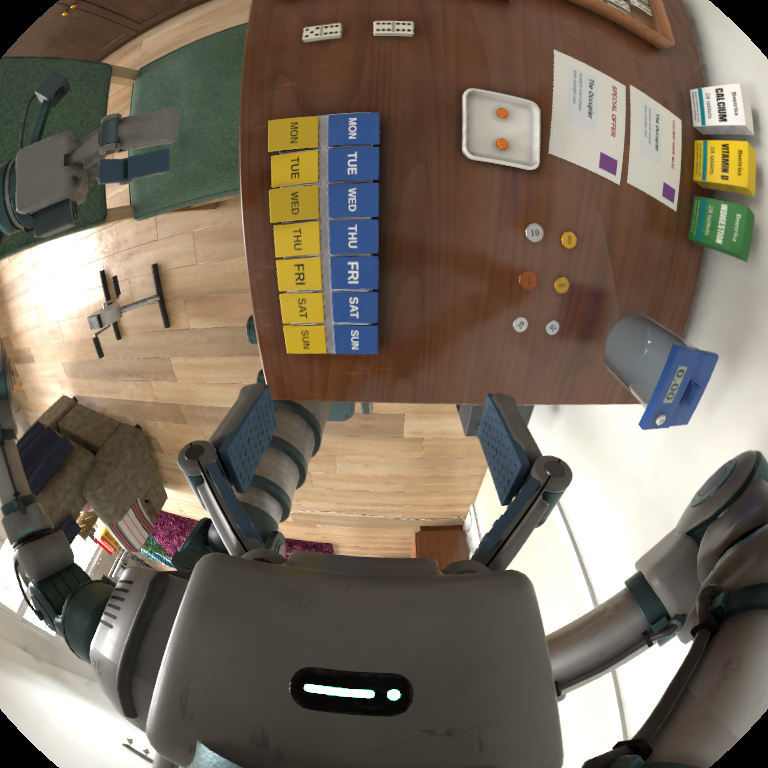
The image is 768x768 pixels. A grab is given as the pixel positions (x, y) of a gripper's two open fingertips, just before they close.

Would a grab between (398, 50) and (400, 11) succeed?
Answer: Yes

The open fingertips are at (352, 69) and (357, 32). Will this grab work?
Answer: No

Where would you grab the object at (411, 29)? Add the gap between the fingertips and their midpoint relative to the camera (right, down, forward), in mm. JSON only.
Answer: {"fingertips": [[392, 42], [393, 18]], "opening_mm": 43, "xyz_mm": [10, -393, 168]}

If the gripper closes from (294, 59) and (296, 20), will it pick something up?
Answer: No

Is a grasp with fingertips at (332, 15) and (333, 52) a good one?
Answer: Yes

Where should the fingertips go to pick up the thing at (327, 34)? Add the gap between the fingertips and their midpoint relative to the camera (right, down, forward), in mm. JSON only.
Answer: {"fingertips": [[322, 46], [323, 22]], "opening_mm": 42, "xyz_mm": [-69, -395, 170]}

